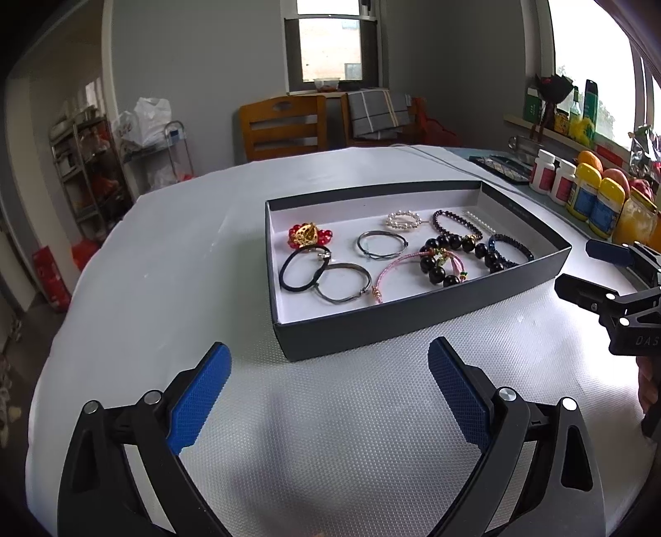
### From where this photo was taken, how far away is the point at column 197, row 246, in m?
0.276 m

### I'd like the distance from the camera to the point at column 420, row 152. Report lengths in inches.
21.5 in

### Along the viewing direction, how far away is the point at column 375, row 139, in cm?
108.0 cm

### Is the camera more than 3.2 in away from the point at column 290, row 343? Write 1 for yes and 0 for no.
1

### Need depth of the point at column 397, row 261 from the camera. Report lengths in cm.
22.5 cm

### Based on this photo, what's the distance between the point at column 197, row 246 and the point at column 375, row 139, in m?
1.076 m

